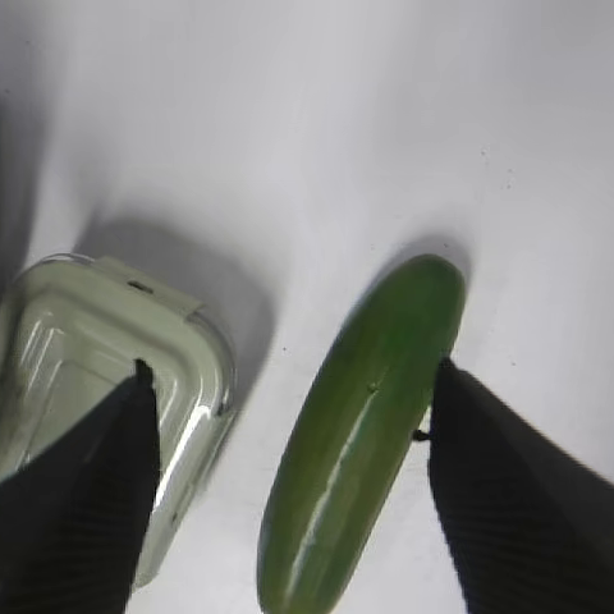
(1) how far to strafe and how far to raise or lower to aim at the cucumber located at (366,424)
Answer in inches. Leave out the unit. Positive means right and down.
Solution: +1.2, +3.2
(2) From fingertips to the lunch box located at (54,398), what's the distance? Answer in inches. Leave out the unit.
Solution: 6.7
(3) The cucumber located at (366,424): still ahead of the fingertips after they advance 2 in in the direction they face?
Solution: yep
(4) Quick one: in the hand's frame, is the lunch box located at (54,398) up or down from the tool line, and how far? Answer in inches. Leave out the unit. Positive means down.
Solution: +3.0
